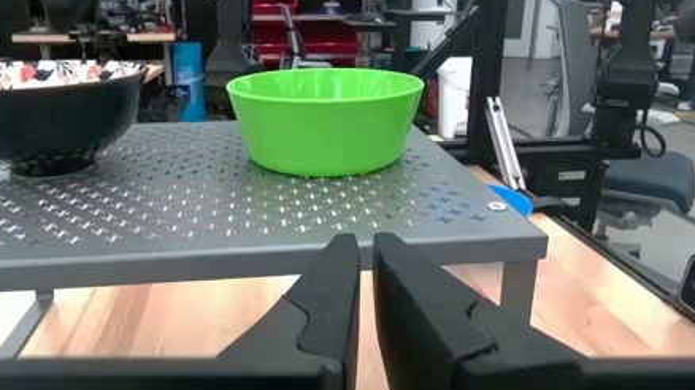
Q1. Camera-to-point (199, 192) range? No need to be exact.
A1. 0.26 m

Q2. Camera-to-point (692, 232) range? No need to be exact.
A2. 2.40 m

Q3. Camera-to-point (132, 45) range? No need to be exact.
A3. 3.74 m

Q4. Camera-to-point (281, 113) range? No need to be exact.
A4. 0.27 m

